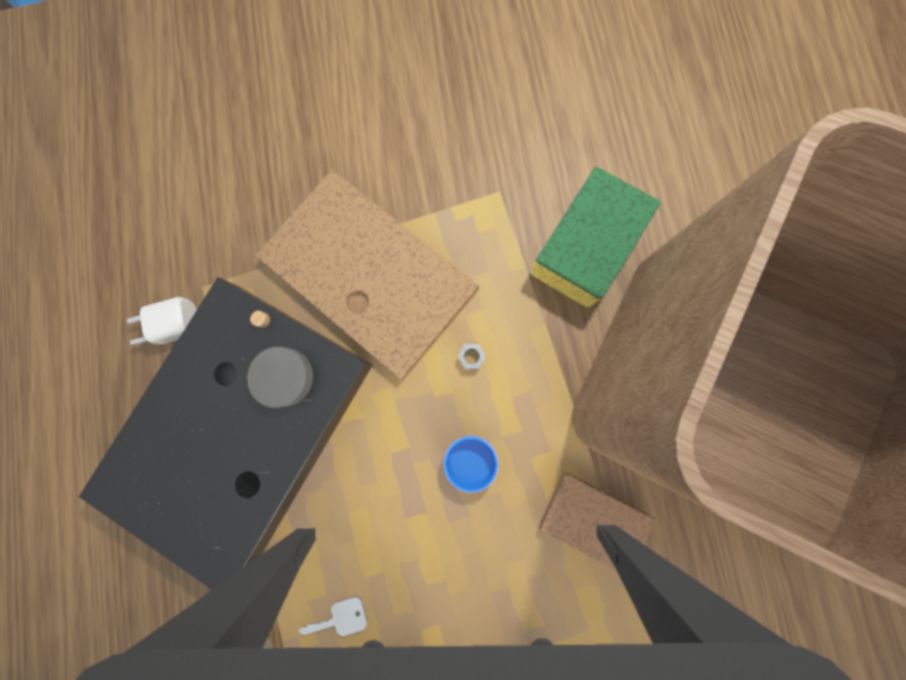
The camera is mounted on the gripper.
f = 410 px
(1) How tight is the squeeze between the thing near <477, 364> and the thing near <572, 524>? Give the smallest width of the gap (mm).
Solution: 102
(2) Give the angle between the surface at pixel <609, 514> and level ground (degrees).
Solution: 0
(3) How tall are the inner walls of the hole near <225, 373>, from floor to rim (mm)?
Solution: 8
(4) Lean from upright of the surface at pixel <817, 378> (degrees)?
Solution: 90
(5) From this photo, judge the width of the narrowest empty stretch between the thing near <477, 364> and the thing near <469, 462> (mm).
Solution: 52
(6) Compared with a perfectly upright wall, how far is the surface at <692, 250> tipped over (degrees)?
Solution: 0
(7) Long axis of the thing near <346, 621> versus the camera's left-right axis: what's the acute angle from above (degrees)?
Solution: 18
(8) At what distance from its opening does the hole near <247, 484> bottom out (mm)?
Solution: 19
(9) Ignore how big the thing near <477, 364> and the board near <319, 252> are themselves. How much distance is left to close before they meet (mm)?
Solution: 21
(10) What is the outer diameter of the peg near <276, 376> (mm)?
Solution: 44
